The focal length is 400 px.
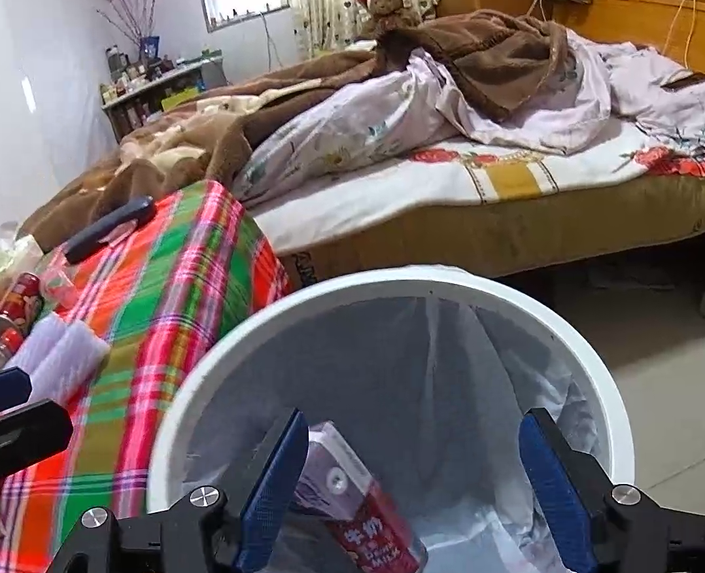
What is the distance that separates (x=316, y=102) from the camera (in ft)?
2.406

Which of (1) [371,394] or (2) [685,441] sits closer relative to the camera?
(1) [371,394]

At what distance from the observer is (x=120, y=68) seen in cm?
207.2

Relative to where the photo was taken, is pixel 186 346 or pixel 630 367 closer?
pixel 186 346

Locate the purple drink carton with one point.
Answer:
(331,471)

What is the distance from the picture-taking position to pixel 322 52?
231.0 cm

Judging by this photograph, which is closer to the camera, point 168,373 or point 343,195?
point 168,373

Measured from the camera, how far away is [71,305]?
36.5cm

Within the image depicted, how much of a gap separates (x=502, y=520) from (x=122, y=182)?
0.775 m

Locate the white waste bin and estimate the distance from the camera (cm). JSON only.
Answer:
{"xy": [609, 406], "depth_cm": 15.0}

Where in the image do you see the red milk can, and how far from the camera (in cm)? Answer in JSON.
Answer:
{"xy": [380, 543], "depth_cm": 21.4}

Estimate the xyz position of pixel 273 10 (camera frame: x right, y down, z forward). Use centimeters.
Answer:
(-58.6, -182.6, 218.3)

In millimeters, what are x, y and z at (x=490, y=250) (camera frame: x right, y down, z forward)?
(227, -61, 639)

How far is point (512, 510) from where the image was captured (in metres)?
0.247

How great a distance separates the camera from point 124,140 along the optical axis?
1.194 m

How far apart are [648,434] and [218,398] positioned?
0.750 meters

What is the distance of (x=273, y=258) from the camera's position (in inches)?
22.83

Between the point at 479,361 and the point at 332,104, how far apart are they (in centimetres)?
59.0

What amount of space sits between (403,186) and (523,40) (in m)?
0.576

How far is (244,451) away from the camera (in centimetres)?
24.1
